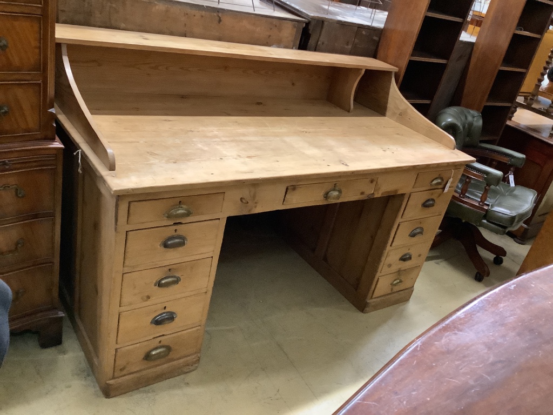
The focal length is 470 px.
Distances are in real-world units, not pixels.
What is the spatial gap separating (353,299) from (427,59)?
1.37 meters

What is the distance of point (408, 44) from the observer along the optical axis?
2393 millimetres

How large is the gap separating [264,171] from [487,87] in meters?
2.18

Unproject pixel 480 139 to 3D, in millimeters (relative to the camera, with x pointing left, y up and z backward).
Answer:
(-1443, 482, -3328)

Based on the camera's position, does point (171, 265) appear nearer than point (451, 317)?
No

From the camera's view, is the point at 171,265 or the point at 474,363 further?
the point at 171,265

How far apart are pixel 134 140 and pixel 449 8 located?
6.73ft

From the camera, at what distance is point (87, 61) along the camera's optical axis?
179 centimetres

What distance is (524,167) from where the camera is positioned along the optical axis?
11.7ft

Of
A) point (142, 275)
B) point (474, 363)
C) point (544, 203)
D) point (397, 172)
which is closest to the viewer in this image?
point (474, 363)

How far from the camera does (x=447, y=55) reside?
2.71 meters

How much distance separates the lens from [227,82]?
7.08ft

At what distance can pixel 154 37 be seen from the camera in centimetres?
179

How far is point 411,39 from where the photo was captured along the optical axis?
238 cm

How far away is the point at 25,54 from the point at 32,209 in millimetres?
495

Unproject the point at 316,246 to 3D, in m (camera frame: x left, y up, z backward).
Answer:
(-0.23, -0.22, -2.71)

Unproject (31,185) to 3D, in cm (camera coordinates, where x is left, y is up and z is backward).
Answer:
(78, 7, -149)

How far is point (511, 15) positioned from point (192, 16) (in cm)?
211

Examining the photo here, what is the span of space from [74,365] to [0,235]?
590mm

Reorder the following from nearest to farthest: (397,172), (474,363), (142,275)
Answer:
(474,363)
(142,275)
(397,172)

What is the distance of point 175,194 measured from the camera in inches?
55.6

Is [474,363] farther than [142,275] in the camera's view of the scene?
No

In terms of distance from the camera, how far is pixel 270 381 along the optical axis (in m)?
1.90
